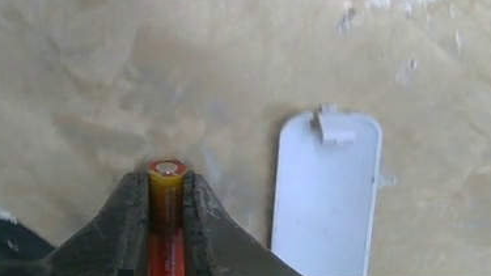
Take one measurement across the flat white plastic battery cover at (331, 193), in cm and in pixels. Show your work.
Actual size ~ 2.8 cm
Opposite edges: (274, 189), (375, 197)
Size in the image = sqrt((375 - 274)**2 + (197 - 189)**2) = 101 px
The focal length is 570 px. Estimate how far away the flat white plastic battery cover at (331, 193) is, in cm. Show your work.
Distance = focal length * actual size / size in the image = 570 * 2.8 / 101 = 15.8 cm
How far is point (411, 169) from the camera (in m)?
0.155
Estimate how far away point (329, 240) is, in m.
0.156
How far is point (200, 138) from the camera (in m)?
0.150
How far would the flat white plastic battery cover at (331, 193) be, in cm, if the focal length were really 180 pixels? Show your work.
Distance = focal length * actual size / size in the image = 180 * 2.8 / 101 = 5.0 cm
